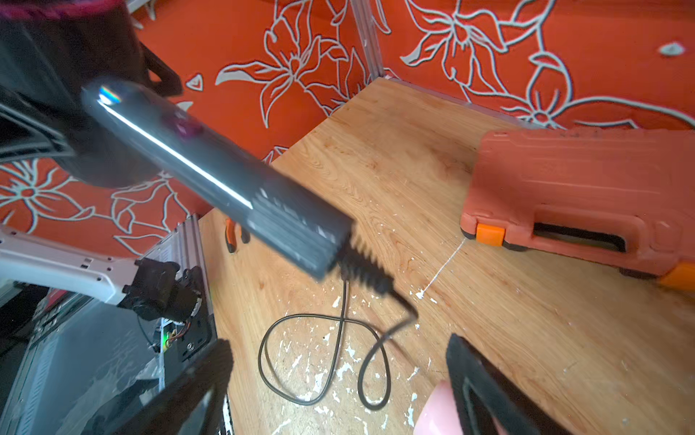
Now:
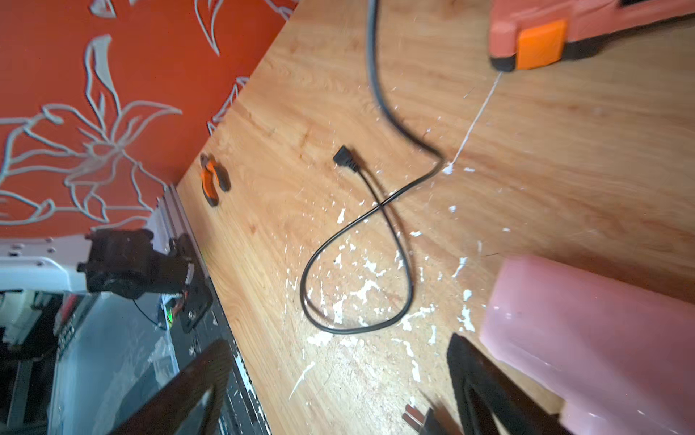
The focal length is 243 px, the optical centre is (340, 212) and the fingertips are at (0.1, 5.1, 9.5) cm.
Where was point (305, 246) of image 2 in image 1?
[302, 316]
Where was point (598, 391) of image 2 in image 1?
out of view
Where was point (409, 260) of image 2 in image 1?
[380, 357]
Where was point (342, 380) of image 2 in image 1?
out of view
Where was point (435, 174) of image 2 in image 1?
[410, 296]
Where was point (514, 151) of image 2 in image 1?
[464, 298]
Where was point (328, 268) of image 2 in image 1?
[317, 342]
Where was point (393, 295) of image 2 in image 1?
[363, 381]
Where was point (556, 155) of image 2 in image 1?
[488, 312]
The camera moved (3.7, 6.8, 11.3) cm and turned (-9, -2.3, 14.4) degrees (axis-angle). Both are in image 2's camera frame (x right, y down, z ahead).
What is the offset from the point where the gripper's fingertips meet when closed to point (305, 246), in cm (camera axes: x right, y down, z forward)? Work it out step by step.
Match in image 1: (302, 316)
Lens distortion: small, but non-square pixels can throw off triangulation
Estimated depth ≈ 34.4 cm
Right of the camera ≈ -4.9 cm
Down from the camera ≈ 4.5 cm
Offset = (right, down, depth) - fingertips = (-4.9, 4.5, 34.4) - (0.1, 5.1, 9.5) = (-5.0, -0.6, 24.9) cm
Between the fingers? no
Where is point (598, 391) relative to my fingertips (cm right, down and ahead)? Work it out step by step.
Match in image 1: out of view, so can't triangulate
Estimated depth ≈ 12.6 cm
Right of the camera ≈ 13.4 cm
Down from the camera ≈ 8.7 cm
Offset = (right, down, depth) - fingertips = (13.4, 8.7, 12.6) - (0.1, 5.1, 9.5) = (13.3, 3.6, 3.1) cm
Between the fingers? no
